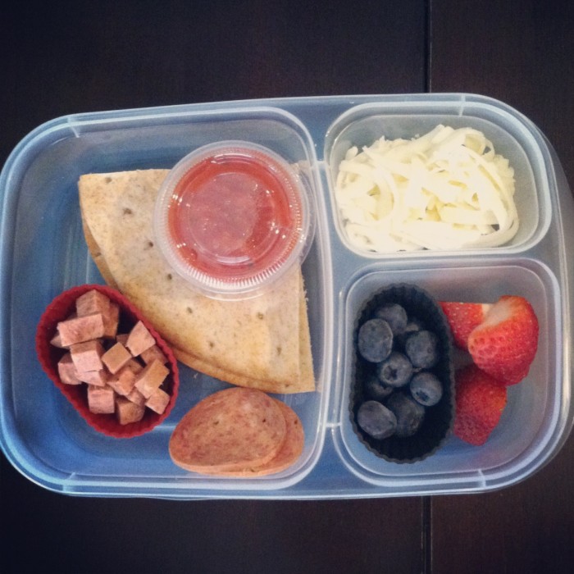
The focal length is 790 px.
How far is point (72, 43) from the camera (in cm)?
38.6
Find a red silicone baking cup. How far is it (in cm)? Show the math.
Position in the image: (80, 389)
Edge pixels: (54, 299), (151, 429)
Size in the image = sqrt((151 - 54)^2 + (429 - 299)^2) = 162 px
True size: about 7.2 cm
Depth = focal length * true size / size in the image = 790 * 7.2 / 162 = 35.1 cm
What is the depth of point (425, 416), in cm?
35.1
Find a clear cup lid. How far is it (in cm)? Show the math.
Position in the image: (233, 219)
Edge pixels: (157, 243), (307, 193)
Size in the image = sqrt((307 - 157)^2 + (243 - 193)^2) = 158 px
True size: about 7.1 cm
Depth = focal length * true size / size in the image = 790 * 7.1 / 158 = 35.5 cm
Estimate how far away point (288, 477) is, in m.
0.355
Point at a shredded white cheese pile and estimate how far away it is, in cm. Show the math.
Position in the image: (426, 193)
Edge pixels: (336, 196), (513, 191)
Size in the image = sqrt((513 - 336)^2 + (196 - 191)^2) = 177 px
True size: about 8.2 cm
Depth = focal length * true size / size in the image = 790 * 8.2 / 177 = 36.6 cm
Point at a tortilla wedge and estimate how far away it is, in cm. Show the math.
Position in the image: (188, 312)
Edge pixels: (78, 186), (312, 389)
Size in the image = sqrt((312 - 78)^2 + (389 - 186)^2) = 310 px
True size: about 14.2 cm
Depth = focal length * true size / size in the image = 790 * 14.2 / 310 = 36.2 cm
